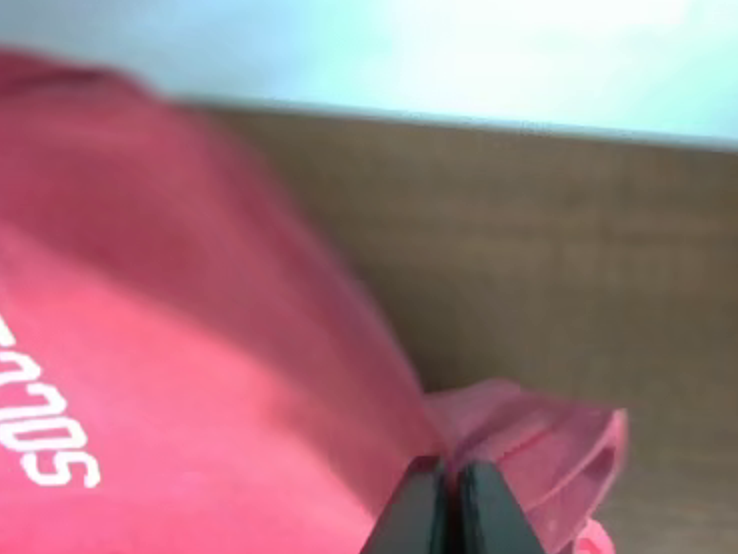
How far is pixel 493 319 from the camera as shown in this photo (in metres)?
0.535

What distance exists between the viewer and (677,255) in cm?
53.5

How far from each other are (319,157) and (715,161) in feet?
1.204

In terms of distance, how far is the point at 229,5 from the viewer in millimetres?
508

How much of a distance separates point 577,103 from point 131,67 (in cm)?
40.3

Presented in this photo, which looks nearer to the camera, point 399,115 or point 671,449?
point 671,449

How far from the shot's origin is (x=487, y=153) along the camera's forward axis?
590 mm

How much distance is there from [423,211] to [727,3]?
0.287m

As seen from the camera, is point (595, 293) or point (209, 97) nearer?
point (595, 293)

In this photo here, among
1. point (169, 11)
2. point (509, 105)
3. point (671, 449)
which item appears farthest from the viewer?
point (509, 105)

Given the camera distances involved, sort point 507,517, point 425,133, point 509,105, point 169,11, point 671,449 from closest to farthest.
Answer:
point 507,517
point 671,449
point 169,11
point 509,105
point 425,133

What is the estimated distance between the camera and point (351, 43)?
0.524 metres

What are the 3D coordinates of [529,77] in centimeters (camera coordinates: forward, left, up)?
(52.4, -13.4, 16.7)

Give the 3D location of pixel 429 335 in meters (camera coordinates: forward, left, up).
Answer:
(0.536, -0.051, -0.047)

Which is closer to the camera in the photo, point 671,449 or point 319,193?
point 671,449

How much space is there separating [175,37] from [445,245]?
28.6 cm

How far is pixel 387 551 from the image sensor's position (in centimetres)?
6.7

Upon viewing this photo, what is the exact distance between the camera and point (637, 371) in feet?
1.657

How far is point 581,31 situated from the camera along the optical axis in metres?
0.463

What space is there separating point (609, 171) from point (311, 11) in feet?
0.962

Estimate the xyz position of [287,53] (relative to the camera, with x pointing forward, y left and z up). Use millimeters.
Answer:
(551, 67, 188)

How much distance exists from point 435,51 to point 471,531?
494mm

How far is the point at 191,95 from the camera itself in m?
0.637
